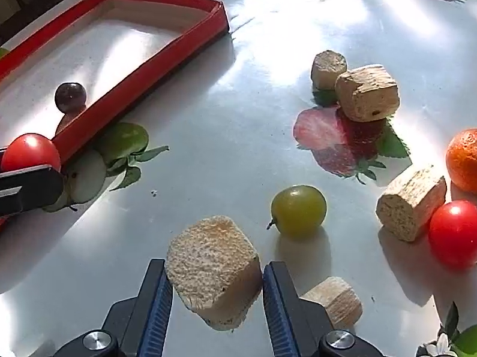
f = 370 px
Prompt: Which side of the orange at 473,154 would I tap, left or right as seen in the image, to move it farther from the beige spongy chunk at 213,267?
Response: left

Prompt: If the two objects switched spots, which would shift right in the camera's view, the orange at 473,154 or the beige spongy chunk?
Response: the beige spongy chunk

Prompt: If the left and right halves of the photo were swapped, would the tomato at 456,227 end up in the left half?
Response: yes

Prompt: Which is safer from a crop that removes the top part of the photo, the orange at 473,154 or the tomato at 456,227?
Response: the tomato

